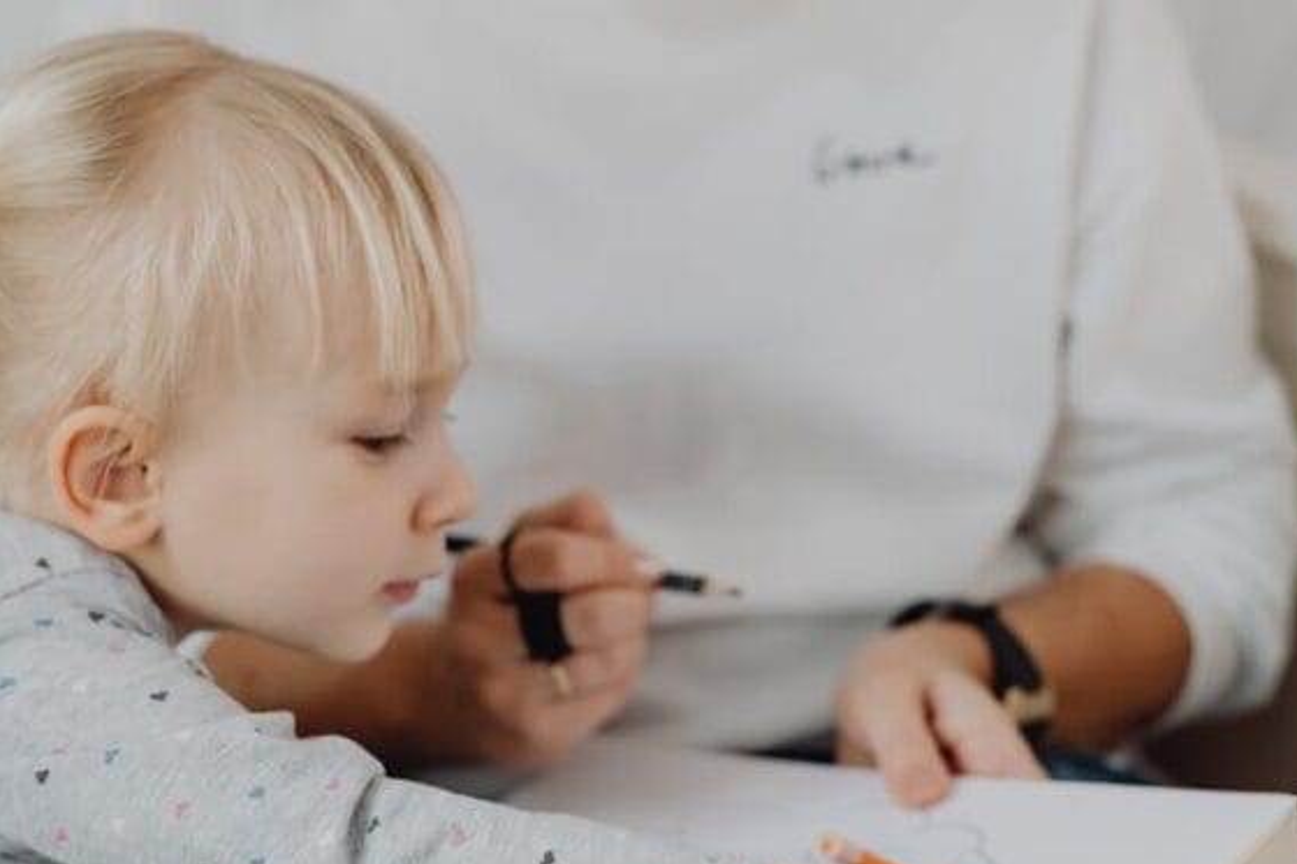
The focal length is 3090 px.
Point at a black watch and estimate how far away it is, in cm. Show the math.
Location: (1001, 661)
Opposite edges: (934, 598), (1052, 719)
Size in the image = √((1052 − 934)² + (719 − 598)²) = 169 px
Real size ≈ 6.2 cm
Distance = focal length × real size / size in the image = 3090 × 6.2 / 169 = 113.4 cm
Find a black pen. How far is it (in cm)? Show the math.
Location: (663, 577)
Opposite edges: (445, 540), (739, 591)
Size in the image = √((739 − 445)² + (591 − 540)²) = 298 px
Real size ≈ 10.3 cm
Distance = focal length × real size / size in the image = 3090 × 10.3 / 298 = 106.8 cm
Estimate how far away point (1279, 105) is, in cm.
147.6
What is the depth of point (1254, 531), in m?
1.183
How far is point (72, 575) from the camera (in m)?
0.944
